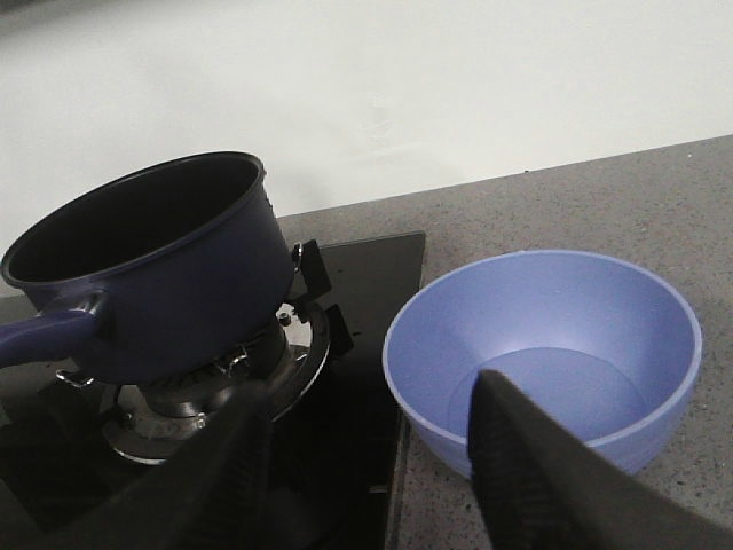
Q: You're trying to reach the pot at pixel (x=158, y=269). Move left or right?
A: left
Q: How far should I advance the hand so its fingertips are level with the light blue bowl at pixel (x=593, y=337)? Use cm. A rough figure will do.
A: 19 cm
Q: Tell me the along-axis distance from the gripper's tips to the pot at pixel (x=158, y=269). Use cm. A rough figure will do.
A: 19 cm
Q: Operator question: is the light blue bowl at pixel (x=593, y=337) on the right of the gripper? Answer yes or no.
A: yes
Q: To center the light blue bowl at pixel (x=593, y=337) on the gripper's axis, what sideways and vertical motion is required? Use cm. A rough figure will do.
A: right 13 cm / down 8 cm
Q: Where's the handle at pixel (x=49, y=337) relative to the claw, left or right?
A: left
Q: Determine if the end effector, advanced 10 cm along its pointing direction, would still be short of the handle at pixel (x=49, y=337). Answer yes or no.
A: yes
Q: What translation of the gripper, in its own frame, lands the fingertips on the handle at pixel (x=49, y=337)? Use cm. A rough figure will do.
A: left 15 cm / down 6 cm / forward 14 cm
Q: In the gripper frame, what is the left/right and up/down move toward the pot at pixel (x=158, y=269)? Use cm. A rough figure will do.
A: left 11 cm / down 4 cm
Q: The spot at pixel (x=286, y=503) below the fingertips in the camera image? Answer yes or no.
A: yes
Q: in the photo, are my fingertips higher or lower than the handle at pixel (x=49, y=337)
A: lower
